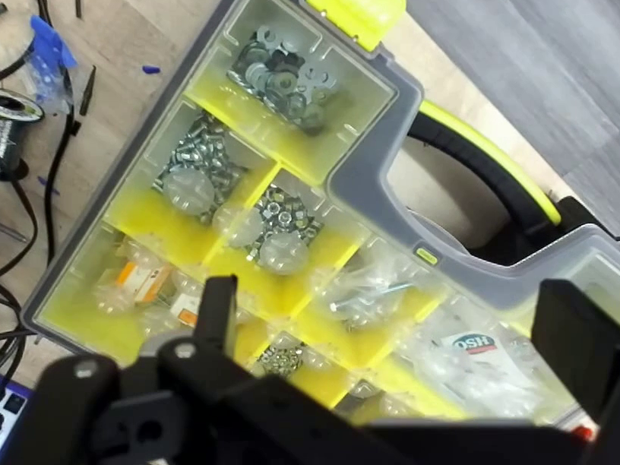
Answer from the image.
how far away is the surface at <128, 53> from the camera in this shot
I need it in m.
About 0.438 metres.
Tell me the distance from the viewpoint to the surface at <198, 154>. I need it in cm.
About 45.3 centimetres.
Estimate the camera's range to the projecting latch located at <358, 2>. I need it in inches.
About 12.5 inches.
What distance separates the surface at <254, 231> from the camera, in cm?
About 47.3 centimetres.
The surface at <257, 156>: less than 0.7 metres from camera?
Yes.
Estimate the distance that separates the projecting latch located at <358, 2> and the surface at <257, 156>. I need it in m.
About 0.171 metres.
